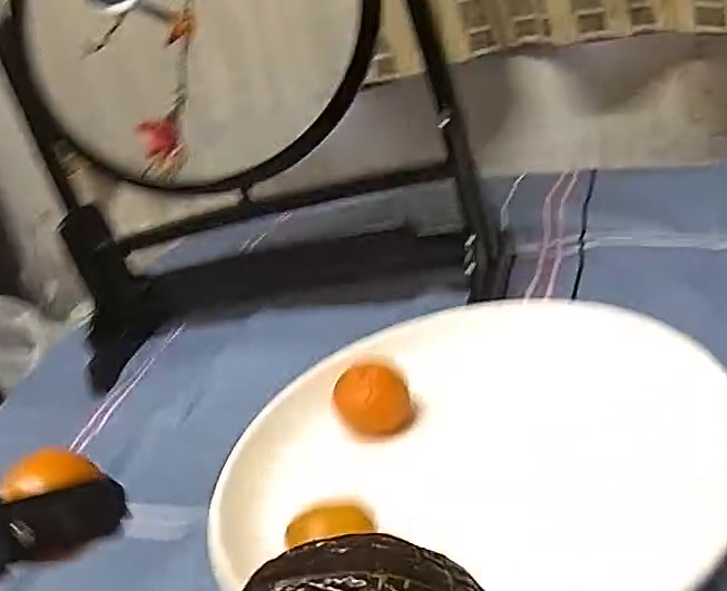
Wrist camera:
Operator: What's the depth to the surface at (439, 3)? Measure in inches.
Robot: 38.0 inches
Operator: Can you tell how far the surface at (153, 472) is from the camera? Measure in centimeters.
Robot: 42.6 centimeters
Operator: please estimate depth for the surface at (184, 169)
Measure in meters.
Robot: 0.529 meters
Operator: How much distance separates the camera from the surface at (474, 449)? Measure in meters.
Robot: 0.346 meters
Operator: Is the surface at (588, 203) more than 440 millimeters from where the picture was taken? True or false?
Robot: true
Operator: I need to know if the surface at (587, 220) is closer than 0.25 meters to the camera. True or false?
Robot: false
